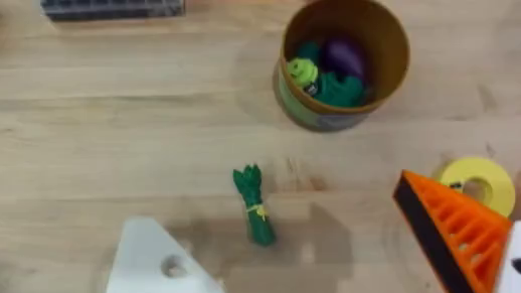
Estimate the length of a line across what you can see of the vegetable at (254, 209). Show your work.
Real size ≈ 10.4 cm
Edges: (244, 166), (264, 246)
Apparent size = sqrt((264 - 244)^2 + (246 - 166)^2) = 82 px
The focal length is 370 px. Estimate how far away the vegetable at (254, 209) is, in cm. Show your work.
Depth = focal length * real size / apparent size = 370 * 10.4 / 82 = 46.9 cm
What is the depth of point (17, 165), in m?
0.48
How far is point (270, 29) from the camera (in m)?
0.52
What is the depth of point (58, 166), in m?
0.48
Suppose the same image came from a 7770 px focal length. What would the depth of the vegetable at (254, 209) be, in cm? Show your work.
Depth = focal length * real size / apparent size = 7770 * 10.4 / 82 = 985.5 cm
